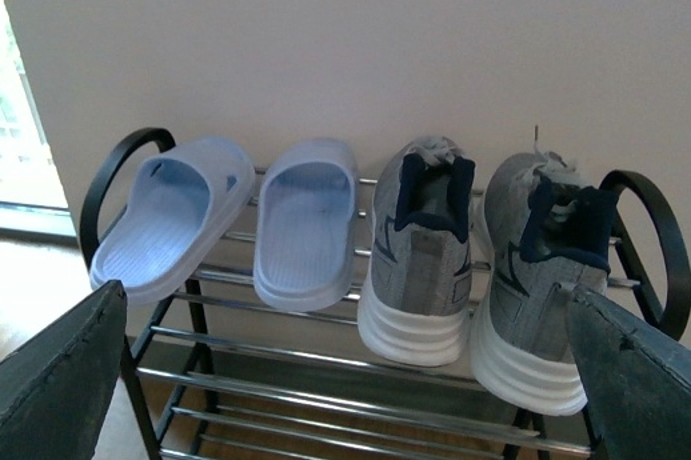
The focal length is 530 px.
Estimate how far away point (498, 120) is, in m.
0.571
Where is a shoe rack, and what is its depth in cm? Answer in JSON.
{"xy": [256, 427], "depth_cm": 88.0}
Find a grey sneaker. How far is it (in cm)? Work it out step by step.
Position in the image: (414, 314)
Opposite edges: (372, 248), (469, 253)
Size in the image = √((469 − 372)² + (253 − 248)²) = 97 px
Real size ≈ 7.1 cm
Distance from the camera = focal length × real size / size in the image = 530 × 7.1 / 97 = 38.8 cm
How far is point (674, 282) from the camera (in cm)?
40.3
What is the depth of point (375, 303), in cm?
38.4
